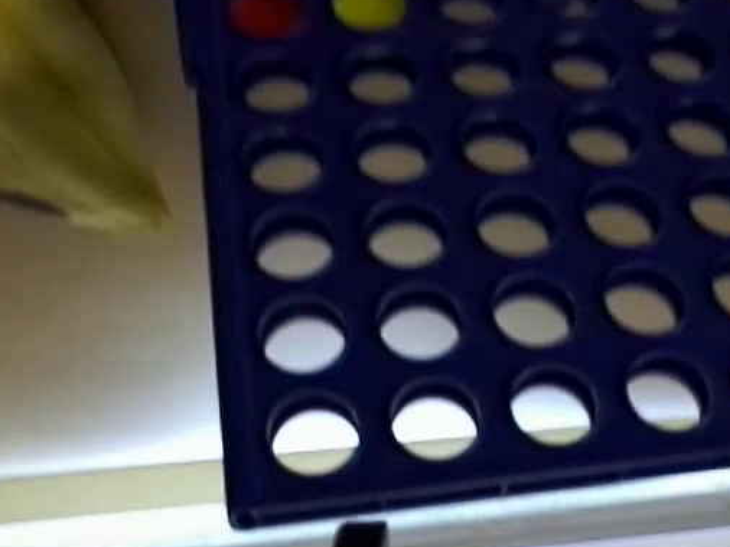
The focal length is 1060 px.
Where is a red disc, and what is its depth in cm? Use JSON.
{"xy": [267, 10], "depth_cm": 36.4}
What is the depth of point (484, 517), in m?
0.867
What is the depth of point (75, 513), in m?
0.845
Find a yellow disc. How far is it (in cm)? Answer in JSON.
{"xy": [370, 3], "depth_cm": 36.9}
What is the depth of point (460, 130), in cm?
34.7
